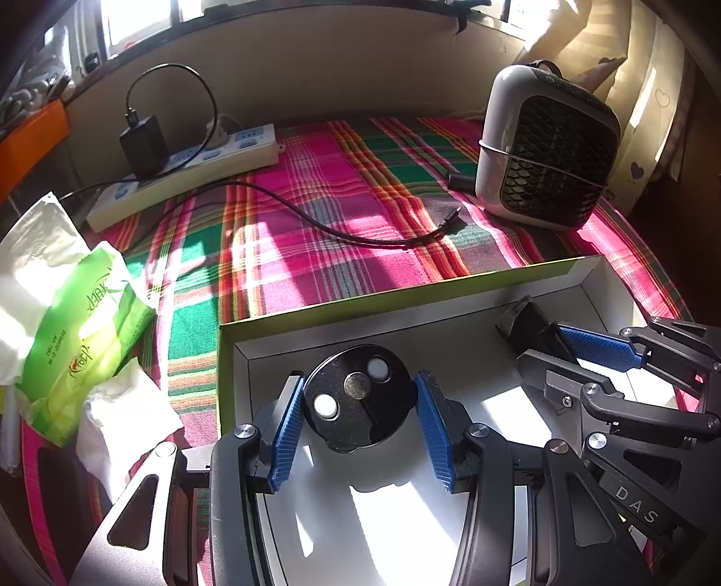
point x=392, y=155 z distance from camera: 26.5cm
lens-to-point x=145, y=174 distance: 21.5cm
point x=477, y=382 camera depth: 12.9cm
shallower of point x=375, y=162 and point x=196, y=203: Point x=196, y=203
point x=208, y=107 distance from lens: 29.3cm
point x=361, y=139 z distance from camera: 29.0cm
